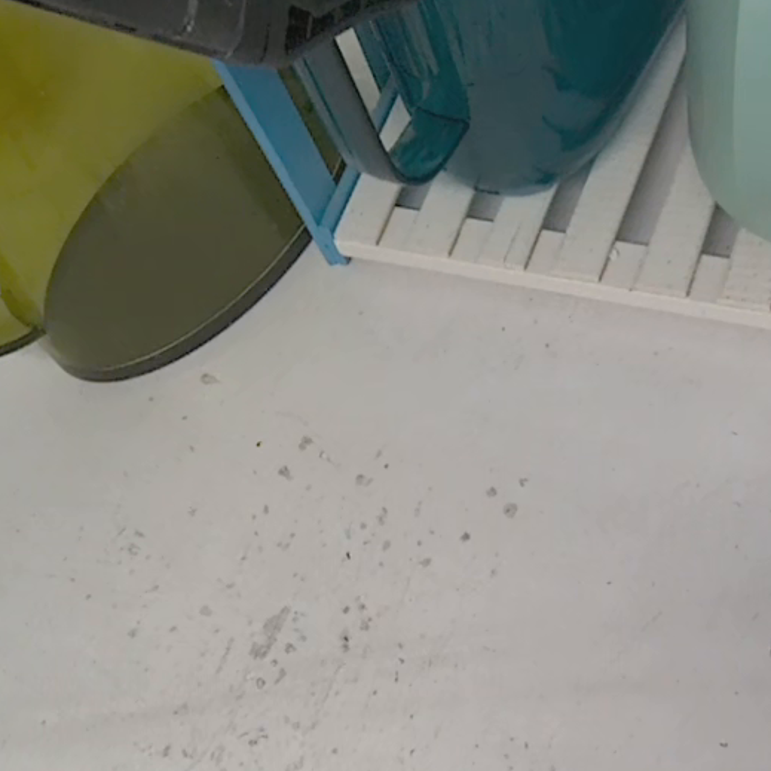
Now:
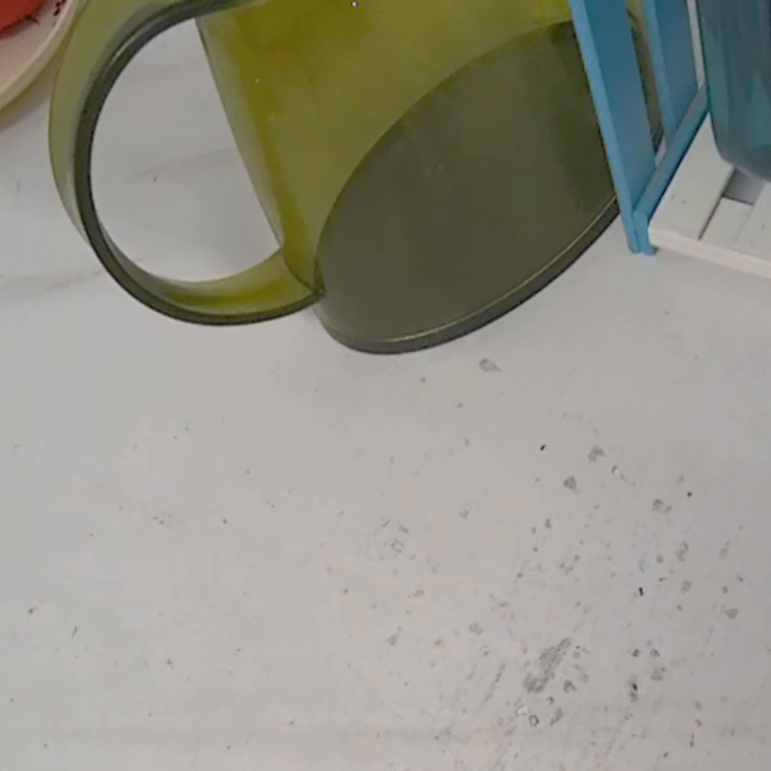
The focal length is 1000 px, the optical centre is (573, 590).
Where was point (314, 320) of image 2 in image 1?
[43, 356]
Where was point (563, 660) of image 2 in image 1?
[283, 627]
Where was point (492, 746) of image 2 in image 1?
[224, 712]
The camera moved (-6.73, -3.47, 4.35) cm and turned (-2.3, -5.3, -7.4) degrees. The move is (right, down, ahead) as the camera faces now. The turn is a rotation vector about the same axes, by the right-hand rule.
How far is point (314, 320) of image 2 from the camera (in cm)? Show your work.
Same point in image 1: (43, 356)
Lens distortion: small, but non-square pixels can throw off triangulation
Estimated depth ~ 40.7 cm
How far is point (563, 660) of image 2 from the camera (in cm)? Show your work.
Same point in image 1: (283, 627)
Lens distortion: small
Corrected for the turn = (283, 627) rotated by (2.3, 5.3, 7.4) degrees = (381, 556)
Disparity in x = 381 - 563 = -182 px
Pixels from centre = 381 - 573 = -192 px
Depth = (focal length * move right - pixels from centre * move ahead) / disparity = (1000 * (-6.73) - (-192) * 4.35) / (-182) = (-6730 - (-835.2)) / (-182) = -5894.8 / (-182) = 32.4 cm
